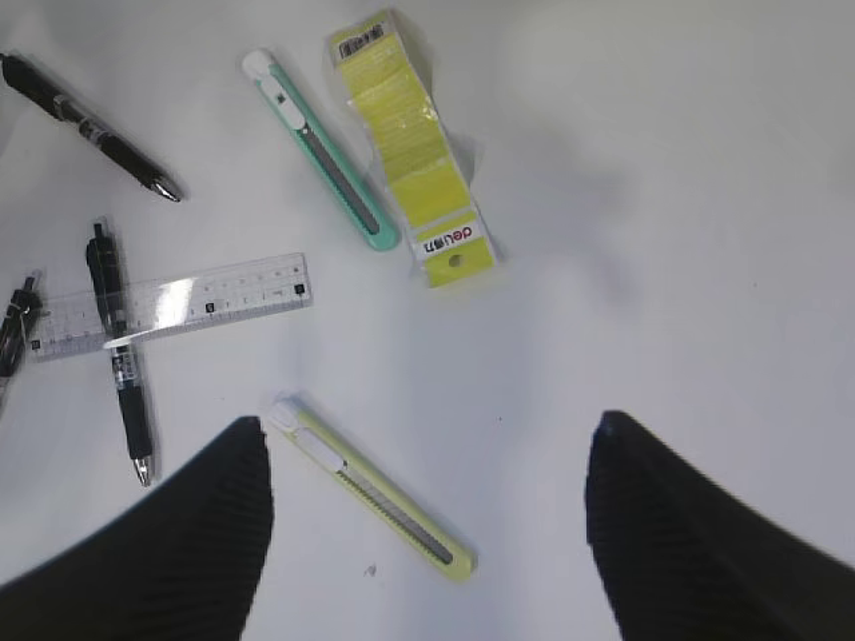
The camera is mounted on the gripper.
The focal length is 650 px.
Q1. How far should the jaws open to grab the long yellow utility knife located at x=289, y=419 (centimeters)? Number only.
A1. 1.7

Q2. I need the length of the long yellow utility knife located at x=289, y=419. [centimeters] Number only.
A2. 12.9

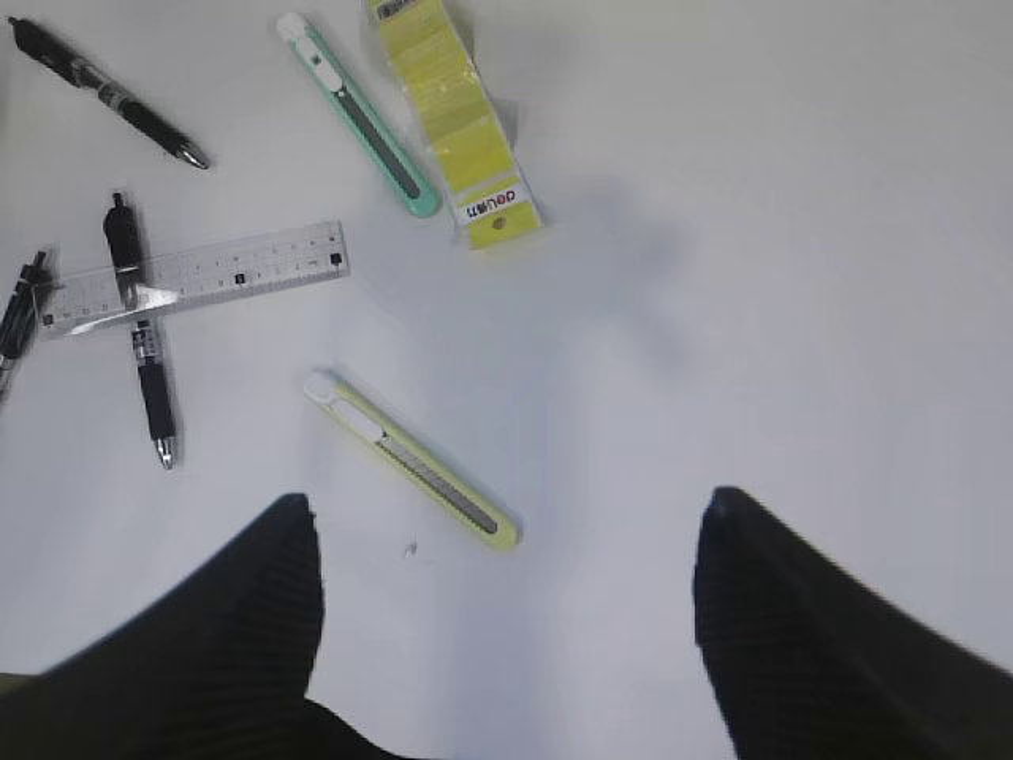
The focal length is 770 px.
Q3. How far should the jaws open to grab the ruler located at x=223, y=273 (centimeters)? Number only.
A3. 2.9

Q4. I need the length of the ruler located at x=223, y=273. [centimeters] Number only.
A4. 16.6

